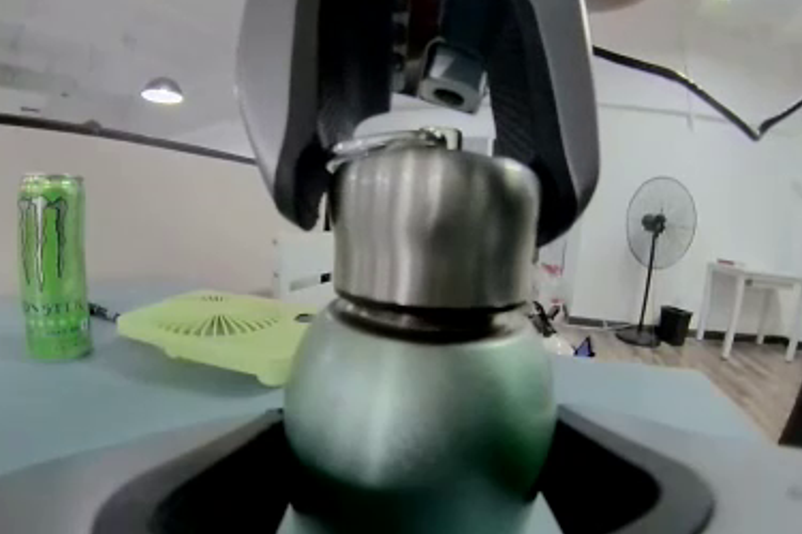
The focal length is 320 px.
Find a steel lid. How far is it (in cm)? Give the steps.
Position in the image: (435, 227)
Endpoints: (433, 311), (437, 147)
Apparent size = √((437 - 433)² + (311 - 147)²) = 164 px
Physical size ≈ 3.1 cm
Distance from the camera = focal length × physical size / apparent size = 320 × 3.1 / 164 = 6.0 cm
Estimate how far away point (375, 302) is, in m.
0.064
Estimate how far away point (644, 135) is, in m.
2.491
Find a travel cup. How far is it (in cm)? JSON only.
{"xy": [418, 417], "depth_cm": 5.6}
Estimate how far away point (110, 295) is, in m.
0.368
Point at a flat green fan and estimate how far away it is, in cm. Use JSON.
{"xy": [221, 332], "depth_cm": 22.2}
